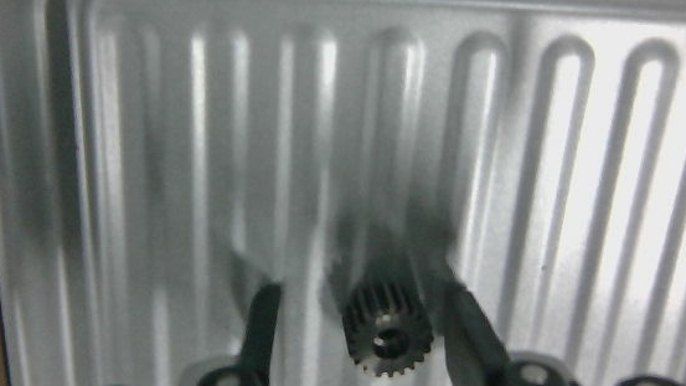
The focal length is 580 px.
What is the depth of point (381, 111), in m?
0.144
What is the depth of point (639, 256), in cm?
15.8
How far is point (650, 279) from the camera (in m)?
0.160
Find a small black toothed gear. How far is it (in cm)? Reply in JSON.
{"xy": [385, 319], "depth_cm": 14.7}
